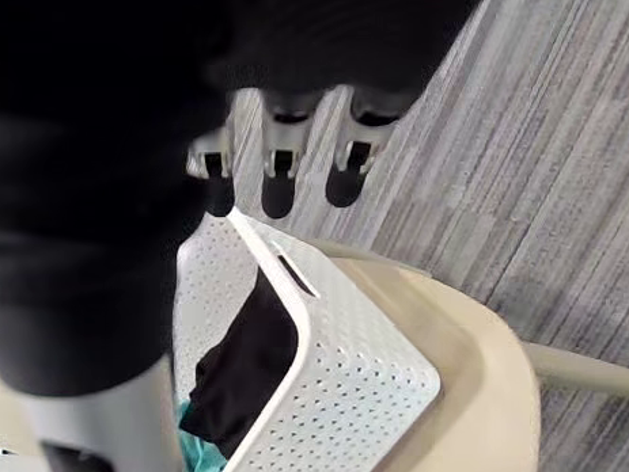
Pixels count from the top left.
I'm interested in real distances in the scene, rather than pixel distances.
Question: distance the spot at 397,231 and the spot at 592,261
A rough figure will do.
Answer: 380 mm

Question: Let me know the depth of the spot at 592,261. A rough figure will do.
Answer: 643 mm

Question: nearer the camera? the spot at 397,231 or the spot at 612,242
Answer: the spot at 612,242

